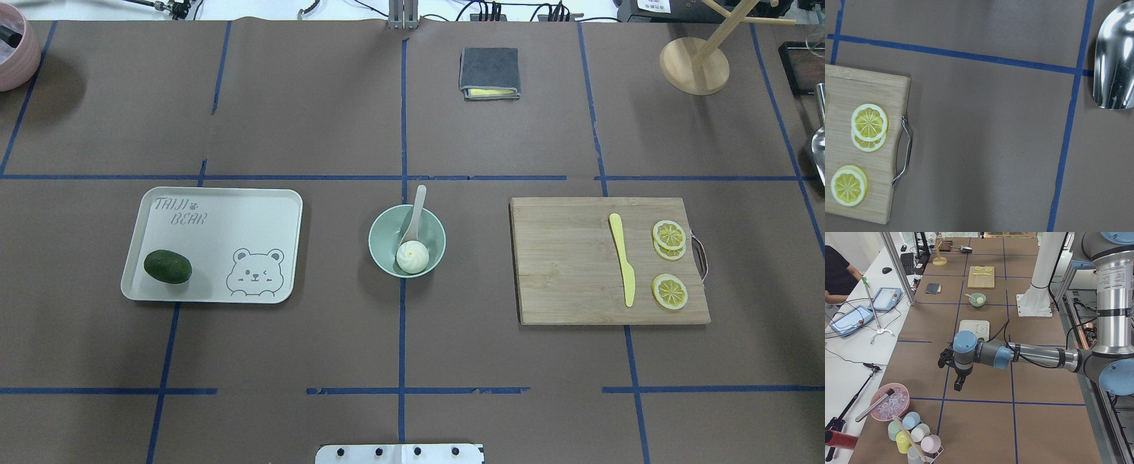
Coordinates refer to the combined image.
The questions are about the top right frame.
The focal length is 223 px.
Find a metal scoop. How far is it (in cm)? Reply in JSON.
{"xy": [1115, 63], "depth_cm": 31.8}
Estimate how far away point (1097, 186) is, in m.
0.348
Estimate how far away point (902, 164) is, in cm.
37.0
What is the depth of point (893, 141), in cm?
35.6
